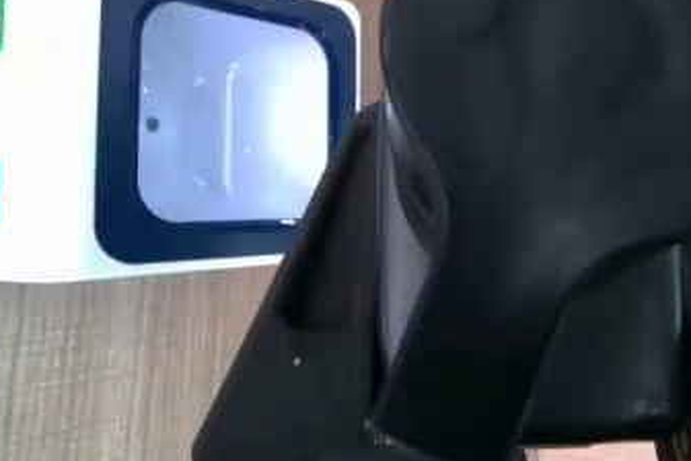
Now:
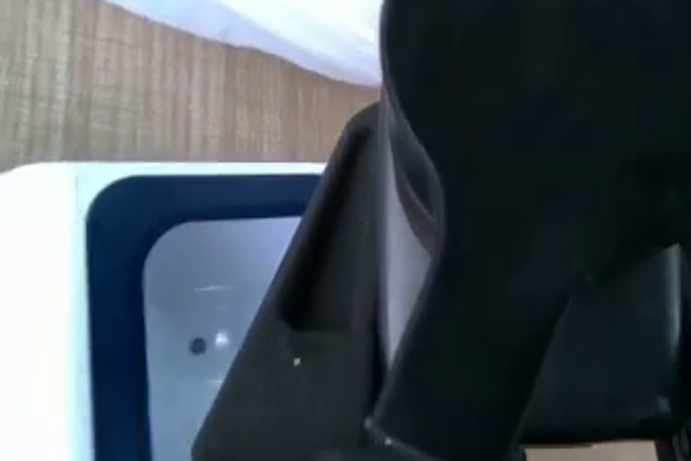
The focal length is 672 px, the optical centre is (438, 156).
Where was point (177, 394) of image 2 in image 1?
[156, 131]
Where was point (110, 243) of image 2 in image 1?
[118, 3]
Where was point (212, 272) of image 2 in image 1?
[190, 47]
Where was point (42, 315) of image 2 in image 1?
[60, 46]
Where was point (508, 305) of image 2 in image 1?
on the gripper
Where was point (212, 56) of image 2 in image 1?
out of view
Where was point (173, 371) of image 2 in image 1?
[154, 114]
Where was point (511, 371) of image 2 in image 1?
on the gripper
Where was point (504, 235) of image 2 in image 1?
on the gripper
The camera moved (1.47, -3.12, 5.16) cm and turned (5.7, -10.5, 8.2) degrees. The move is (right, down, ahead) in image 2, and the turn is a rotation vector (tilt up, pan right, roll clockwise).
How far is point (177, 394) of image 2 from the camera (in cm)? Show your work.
Match in image 1: (156, 131)
Lens distortion: small
Without the rotation = (156, 131) rotated by (-5.7, 10.5, -8.2) degrees = (295, 227)
Parallax in y = 227 - 394 = -167 px
Pixels from centre = 227 - 156 = 71 px
Depth = (focal length * move down - pixels from centre * move ahead) / parallax = (672 * (-3.12) - 71 * 5.16) / (-167) = (-2096.64 - 366.36) / (-167) = -2463 / (-167) = 14.7 cm
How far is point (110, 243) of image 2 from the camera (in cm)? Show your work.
Match in image 1: (118, 3)
Lens distortion: small
Without the rotation = (118, 3) rotated by (-5.7, 10.5, -8.2) degrees = (249, 114)
Parallax in x = 249 - 110 = 139 px
Pixels from centre = 249 - 438 = -189 px
Depth = (focal length * move right - pixels from centre * move ahead) / parallax = (672 * 1.47 - (-189) * 5.16) / 139 = (987.84 - (-975.24)) / 139 = 1963.08 / 139 = 14.1 cm
